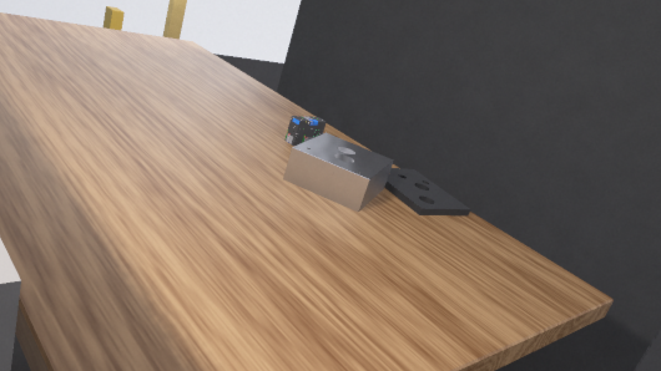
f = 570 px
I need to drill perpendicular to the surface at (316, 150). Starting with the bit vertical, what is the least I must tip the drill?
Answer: 1°
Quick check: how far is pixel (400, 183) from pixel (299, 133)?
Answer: 182 mm
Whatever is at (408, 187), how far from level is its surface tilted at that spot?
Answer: 0°
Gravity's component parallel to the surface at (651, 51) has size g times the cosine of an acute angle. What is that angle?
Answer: 0°
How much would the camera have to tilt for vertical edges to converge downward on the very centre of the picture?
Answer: 69°
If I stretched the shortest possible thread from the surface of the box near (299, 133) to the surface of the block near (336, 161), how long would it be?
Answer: 58 mm
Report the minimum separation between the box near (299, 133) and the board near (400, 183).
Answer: 104 mm
